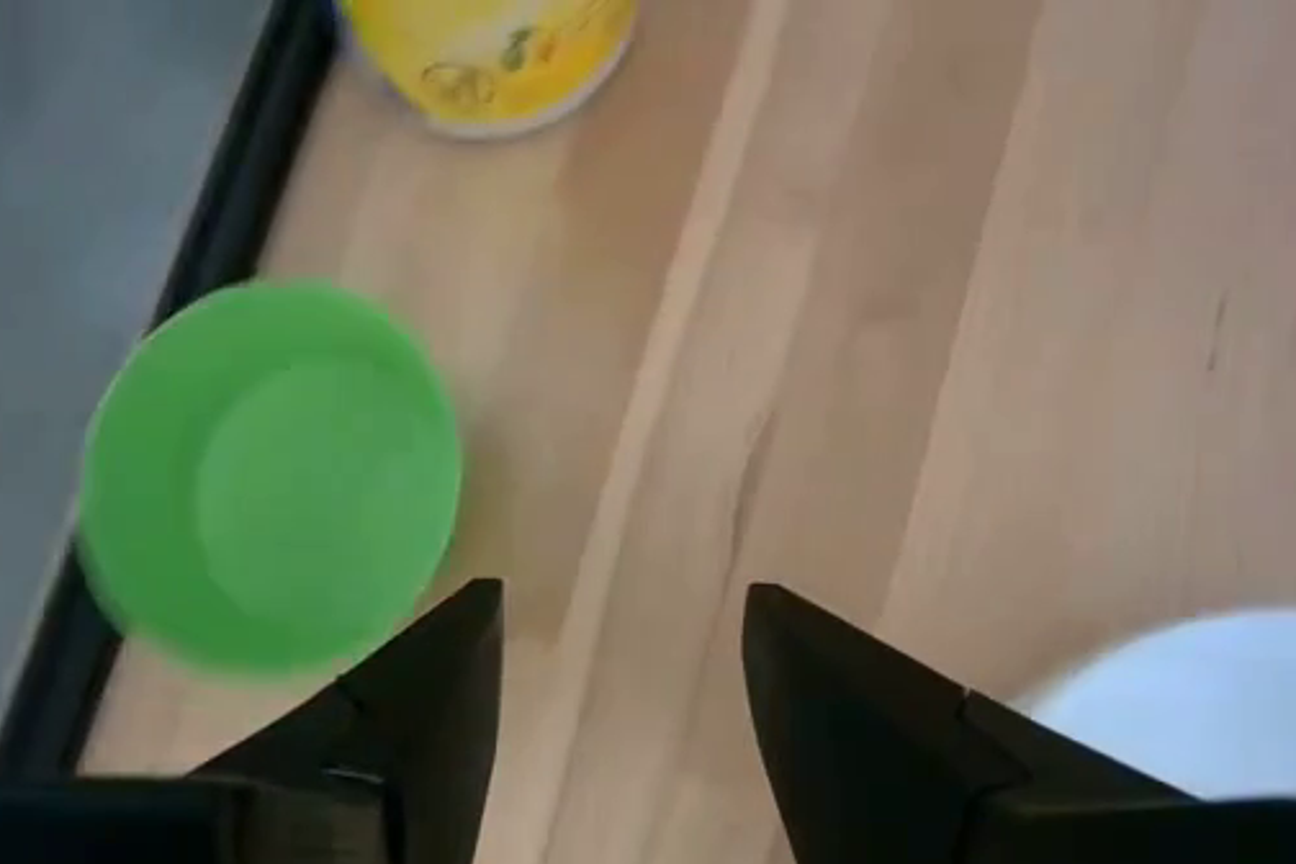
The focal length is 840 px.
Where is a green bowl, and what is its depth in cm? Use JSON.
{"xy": [271, 471], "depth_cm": 28.4}
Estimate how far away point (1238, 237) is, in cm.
25.4
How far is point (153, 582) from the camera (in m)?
0.27
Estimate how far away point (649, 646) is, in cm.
26.2
